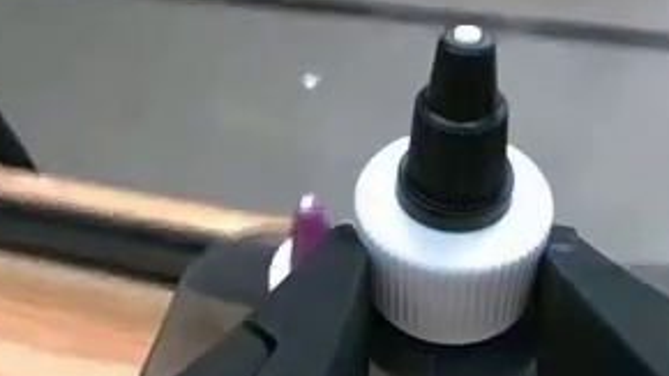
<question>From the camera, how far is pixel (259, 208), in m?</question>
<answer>1.454 m.</answer>
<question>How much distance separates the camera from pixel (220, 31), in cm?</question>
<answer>183.3 cm.</answer>
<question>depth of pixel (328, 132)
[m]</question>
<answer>1.566 m.</answer>
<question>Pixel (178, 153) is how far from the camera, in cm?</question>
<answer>157.4 cm.</answer>
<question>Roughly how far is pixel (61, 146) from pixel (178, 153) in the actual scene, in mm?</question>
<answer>265 mm.</answer>
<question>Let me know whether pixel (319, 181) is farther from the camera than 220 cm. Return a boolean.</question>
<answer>False</answer>
